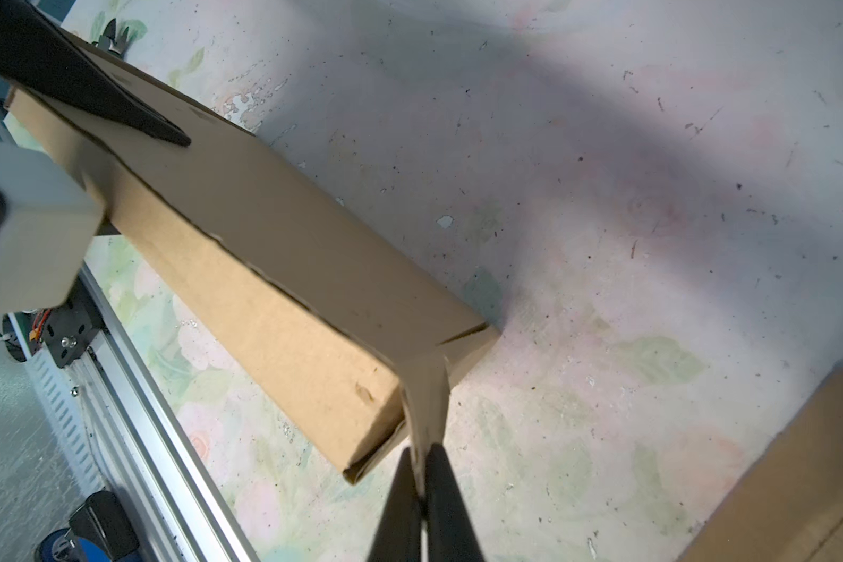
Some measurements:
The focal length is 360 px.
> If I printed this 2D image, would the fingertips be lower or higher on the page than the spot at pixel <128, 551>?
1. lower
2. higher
2.
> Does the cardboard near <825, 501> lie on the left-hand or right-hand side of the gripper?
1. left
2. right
2.
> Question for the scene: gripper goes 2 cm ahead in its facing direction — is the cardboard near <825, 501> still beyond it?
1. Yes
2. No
1.
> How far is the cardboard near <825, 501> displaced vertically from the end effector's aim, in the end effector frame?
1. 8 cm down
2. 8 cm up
1.
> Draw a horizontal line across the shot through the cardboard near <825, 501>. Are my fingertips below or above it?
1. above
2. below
1.
